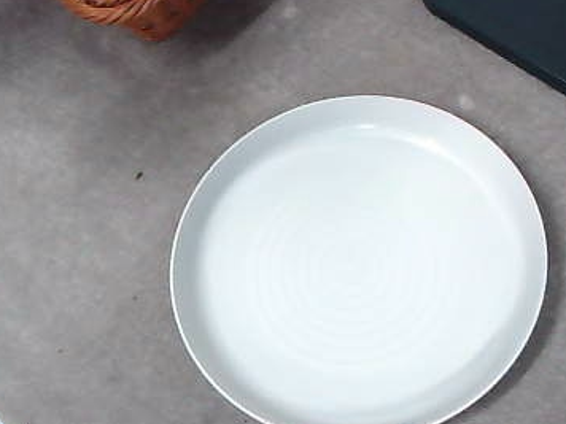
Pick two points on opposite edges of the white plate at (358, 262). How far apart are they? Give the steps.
True size ≈ 18.5 cm
Opposite edges: (170, 269), (546, 269)
Apparent size = 546 - 170 = 376 px
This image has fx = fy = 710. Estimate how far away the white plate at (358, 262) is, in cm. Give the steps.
Depth = focal length × true size / apparent size = 710 × 18.5 / 376 = 34.9 cm
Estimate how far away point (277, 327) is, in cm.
36.8
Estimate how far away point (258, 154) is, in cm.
40.0
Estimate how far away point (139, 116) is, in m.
0.439
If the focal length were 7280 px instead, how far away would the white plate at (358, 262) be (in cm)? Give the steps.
Depth = focal length × true size / apparent size = 7280 × 18.5 / 376 = 358.2 cm
